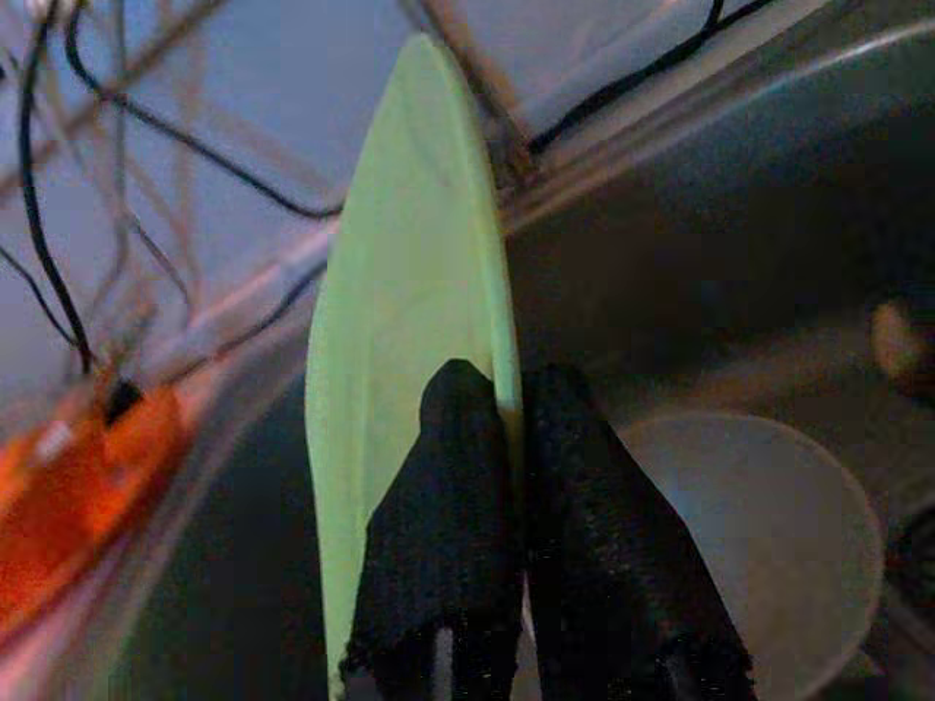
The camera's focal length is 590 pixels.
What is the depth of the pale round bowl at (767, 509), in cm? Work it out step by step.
Real size ≈ 14.3 cm
Endpoints: (717, 412), (846, 661)
Apparent size = √((846 - 717)² + (661 - 412)²) = 280 px
Distance = focal length · real size / apparent size = 590 · 14.3 / 280 = 30.1 cm
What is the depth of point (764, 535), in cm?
32.9
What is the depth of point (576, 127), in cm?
38.4
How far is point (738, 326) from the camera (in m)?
0.368
